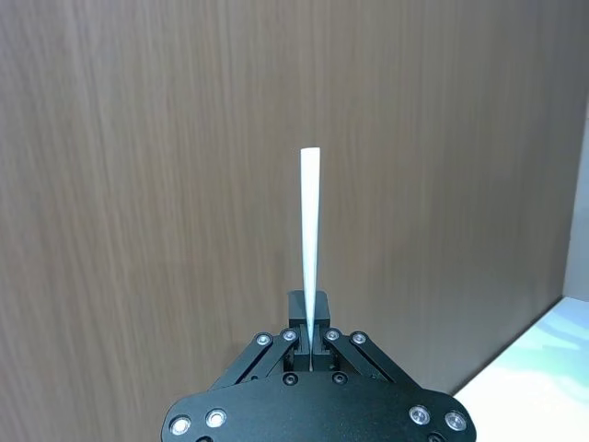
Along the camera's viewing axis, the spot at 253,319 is 10.5 in out.
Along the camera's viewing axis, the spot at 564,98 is 23.9 in out.
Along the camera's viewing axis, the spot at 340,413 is 3.9 in out.
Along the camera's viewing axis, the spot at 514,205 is 21.3 in out.
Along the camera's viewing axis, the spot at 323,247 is 11.7 in out.
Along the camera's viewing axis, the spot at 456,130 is 15.8 in out.
